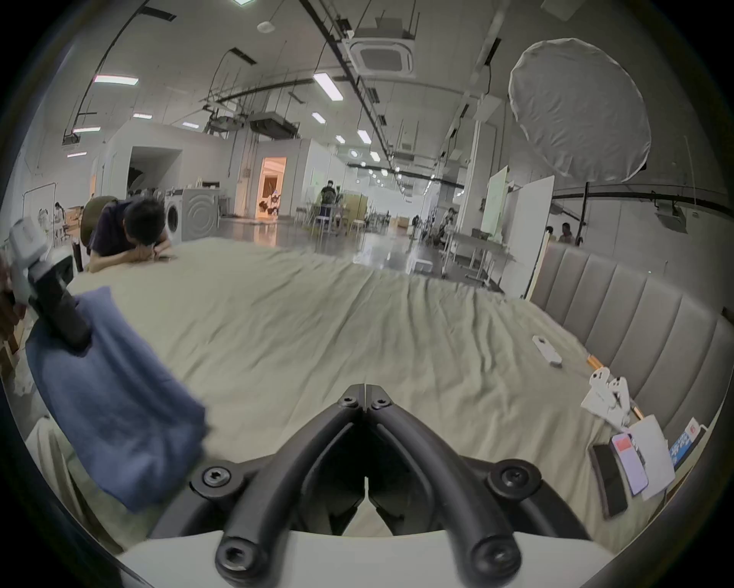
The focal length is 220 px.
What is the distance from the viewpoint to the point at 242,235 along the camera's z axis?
4.060 meters

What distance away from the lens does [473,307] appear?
72.3 cm

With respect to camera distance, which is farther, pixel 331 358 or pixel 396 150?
pixel 396 150

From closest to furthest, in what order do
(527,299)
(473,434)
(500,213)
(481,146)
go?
(473,434)
(527,299)
(500,213)
(481,146)

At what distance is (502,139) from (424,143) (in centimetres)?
288.0

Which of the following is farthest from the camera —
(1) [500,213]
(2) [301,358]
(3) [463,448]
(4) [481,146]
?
(4) [481,146]

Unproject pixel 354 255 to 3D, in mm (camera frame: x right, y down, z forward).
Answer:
(-222, -671, 3749)

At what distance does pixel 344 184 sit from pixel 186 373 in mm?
7915

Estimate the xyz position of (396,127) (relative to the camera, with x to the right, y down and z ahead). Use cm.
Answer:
(104.8, -594.8, 623.8)

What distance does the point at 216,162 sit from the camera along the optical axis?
524.9cm

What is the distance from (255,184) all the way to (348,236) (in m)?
4.304

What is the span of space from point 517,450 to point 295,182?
7.808 meters

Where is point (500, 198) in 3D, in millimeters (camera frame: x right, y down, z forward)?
(2390, -1712, 3165)

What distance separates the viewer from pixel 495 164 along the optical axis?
459.1cm

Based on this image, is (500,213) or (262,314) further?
(500,213)

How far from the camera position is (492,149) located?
4.458m

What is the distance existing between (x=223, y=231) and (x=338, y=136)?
5265 mm

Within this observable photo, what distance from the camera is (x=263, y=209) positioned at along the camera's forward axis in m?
6.822

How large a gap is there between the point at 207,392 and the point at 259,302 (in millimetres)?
291

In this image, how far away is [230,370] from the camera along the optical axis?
274 millimetres

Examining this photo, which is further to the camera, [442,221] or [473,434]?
[442,221]

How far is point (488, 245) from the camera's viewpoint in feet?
9.953

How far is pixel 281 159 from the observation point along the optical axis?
20.467ft
